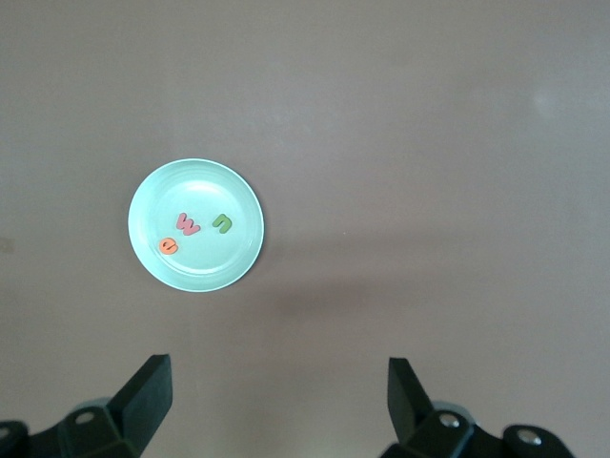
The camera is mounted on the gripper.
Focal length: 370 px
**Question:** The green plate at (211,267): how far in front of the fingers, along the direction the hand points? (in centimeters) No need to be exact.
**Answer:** Approximately 41 cm

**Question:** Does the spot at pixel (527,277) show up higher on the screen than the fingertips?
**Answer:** Yes

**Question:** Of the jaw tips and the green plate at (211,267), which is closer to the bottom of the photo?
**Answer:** The jaw tips

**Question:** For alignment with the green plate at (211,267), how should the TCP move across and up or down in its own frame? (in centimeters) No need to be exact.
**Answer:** Left: 13 cm, down: 4 cm

